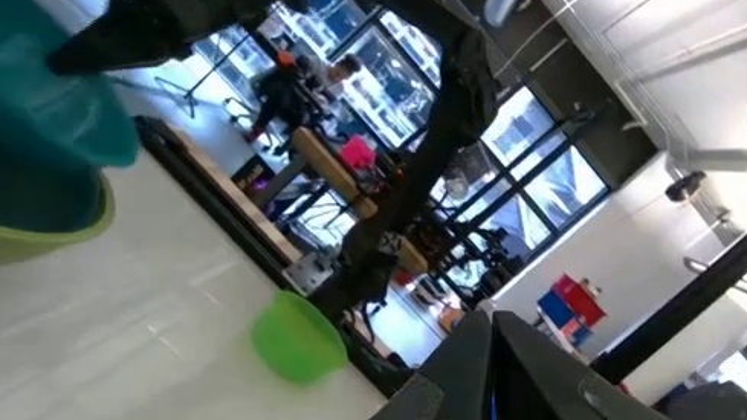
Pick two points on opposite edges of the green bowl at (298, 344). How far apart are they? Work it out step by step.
True size ~ 8.3 cm
Opposite edges: (271, 368), (322, 316)
Size in pixels = sqrt((322 - 271)**2 + (368 - 316)**2) = 73 px
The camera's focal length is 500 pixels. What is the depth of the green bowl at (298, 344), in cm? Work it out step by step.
Depth = focal length * true size / size in pixels = 500 * 8.3 / 73 = 56.8 cm
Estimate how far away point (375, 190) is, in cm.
176.3
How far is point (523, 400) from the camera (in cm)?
7.8
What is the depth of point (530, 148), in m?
3.70
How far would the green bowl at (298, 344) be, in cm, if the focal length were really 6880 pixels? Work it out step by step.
Depth = focal length * true size / size in pixels = 6880 * 8.3 / 73 = 782.2 cm
